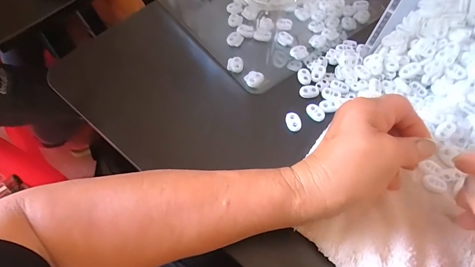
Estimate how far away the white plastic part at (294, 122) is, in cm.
32.7
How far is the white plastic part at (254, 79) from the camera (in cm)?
35.7
